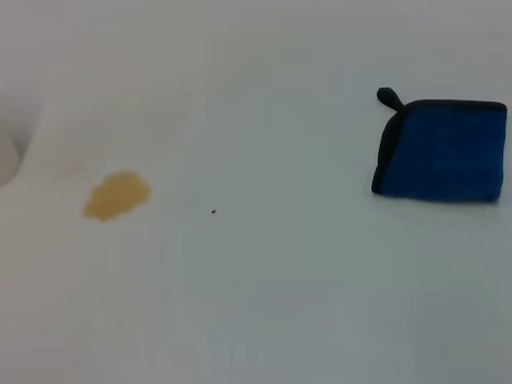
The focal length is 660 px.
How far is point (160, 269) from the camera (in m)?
0.569
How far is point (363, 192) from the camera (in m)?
0.600
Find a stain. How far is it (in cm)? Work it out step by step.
Location: (122, 192)
Edges: (86, 217), (141, 178)
Size in the image = √((141 − 86)² + (217 − 178)²) = 67 px
True size ≈ 6.1 cm
Distance = focal length × true size ÷ size in the image = 660 × 6.1 ÷ 67 = 60.1 cm
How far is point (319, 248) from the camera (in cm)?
57.0
